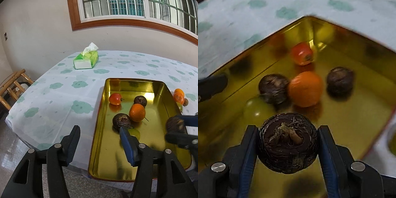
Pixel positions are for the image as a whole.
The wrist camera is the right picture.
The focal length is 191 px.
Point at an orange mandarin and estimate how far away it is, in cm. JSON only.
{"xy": [305, 88], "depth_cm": 19.7}
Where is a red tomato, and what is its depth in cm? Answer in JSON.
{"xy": [302, 53], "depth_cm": 24.9}
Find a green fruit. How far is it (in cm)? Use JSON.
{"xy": [257, 110], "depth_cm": 19.1}
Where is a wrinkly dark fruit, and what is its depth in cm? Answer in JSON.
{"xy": [287, 147], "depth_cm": 9.9}
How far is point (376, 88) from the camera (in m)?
0.222
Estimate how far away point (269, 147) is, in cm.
10.0
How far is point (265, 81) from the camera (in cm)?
22.0
